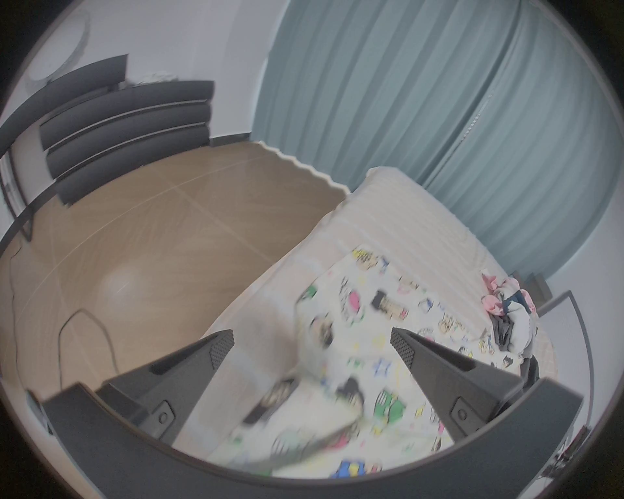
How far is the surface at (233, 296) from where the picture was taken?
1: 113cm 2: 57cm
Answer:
2: 57cm
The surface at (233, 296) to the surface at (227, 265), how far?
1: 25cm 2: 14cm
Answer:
2: 14cm
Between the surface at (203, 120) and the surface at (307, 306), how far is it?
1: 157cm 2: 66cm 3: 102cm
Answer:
1: 157cm
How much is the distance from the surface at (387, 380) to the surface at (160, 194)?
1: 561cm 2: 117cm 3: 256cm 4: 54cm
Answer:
2: 117cm
